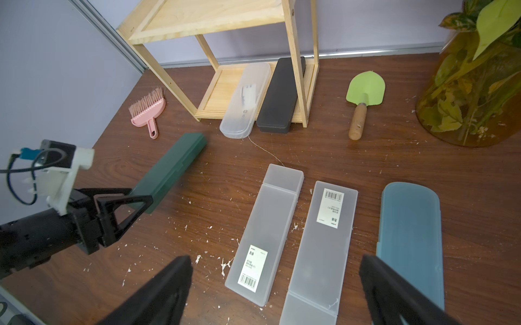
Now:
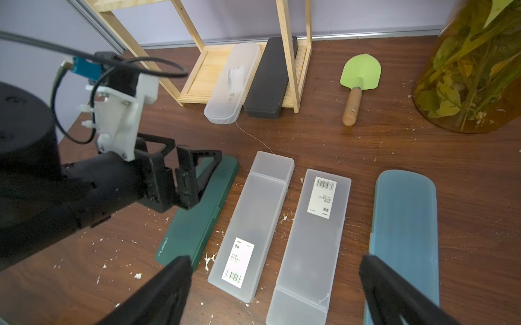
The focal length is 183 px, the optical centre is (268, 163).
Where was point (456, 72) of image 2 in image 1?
[456, 89]
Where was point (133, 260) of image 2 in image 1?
[155, 265]
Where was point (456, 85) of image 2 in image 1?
[458, 101]
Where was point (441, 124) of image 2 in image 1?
[444, 138]
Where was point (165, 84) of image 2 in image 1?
[183, 100]
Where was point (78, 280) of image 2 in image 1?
[105, 283]
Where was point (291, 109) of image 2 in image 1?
[300, 124]
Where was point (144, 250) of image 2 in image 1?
[165, 256]
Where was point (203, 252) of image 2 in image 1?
[219, 258]
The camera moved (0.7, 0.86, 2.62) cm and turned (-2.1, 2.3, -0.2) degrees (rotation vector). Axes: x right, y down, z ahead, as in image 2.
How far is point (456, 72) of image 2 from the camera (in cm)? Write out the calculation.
Match in image 1: (456, 89)
Lens distortion: small, but non-square pixels can throw off triangulation
Depth ≈ 26.2 cm
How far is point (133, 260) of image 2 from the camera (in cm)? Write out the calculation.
Match in image 1: (155, 265)
Lens distortion: small, but non-square pixels can throw off triangulation
Depth ≈ 33.9 cm
